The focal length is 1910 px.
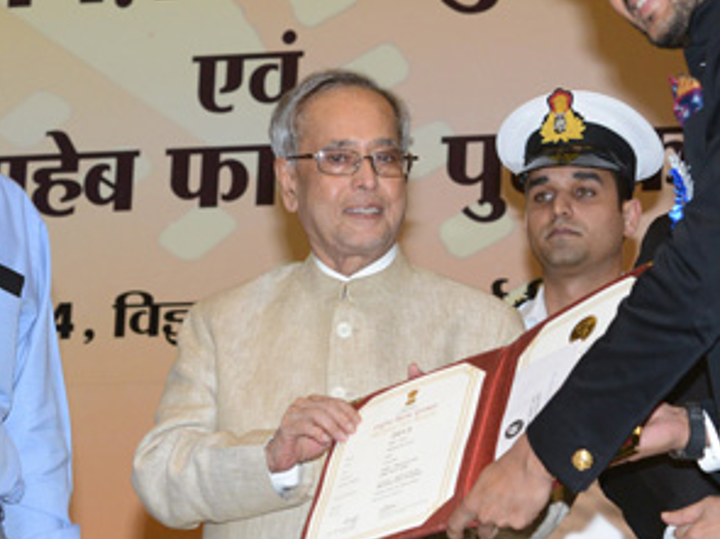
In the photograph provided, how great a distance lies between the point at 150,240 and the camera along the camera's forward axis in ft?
19.9

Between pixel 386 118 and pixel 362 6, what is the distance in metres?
2.81

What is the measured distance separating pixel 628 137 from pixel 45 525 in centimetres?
187

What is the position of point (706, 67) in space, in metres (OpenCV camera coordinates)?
(0.46, -0.27, 2.54)

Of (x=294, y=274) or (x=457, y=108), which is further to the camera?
(x=457, y=108)

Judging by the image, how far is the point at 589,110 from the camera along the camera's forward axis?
177 inches

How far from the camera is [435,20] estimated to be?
234 inches

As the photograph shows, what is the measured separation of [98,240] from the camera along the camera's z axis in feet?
20.1

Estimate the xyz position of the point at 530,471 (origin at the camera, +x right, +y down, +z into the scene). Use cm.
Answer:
(23, 28, 262)

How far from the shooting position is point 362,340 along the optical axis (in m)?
3.15

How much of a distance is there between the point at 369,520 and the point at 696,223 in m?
0.66

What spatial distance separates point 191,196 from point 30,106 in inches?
25.6

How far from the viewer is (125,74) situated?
6199 millimetres

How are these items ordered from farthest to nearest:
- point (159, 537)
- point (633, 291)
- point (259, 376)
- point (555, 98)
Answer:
point (159, 537) → point (555, 98) → point (259, 376) → point (633, 291)

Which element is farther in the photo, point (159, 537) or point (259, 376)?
point (159, 537)

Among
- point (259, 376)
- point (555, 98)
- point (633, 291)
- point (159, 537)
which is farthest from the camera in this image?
point (159, 537)

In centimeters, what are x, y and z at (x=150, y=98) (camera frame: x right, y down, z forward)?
(-68, -55, 615)

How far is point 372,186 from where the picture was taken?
10.5ft

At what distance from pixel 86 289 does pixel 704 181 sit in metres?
3.84

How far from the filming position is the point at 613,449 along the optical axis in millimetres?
2534

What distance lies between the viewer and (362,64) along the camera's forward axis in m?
5.95

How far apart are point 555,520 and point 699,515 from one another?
40 cm

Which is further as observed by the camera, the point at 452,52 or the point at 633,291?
the point at 452,52
